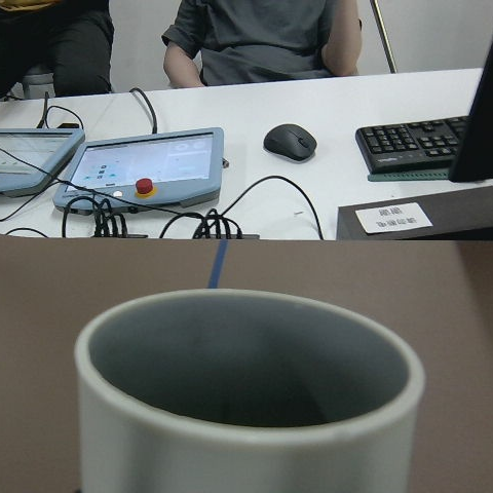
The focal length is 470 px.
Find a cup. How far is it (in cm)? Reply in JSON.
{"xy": [218, 390], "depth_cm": 15.3}
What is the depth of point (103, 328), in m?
0.130
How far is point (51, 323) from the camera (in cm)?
51.2
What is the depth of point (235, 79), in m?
1.378
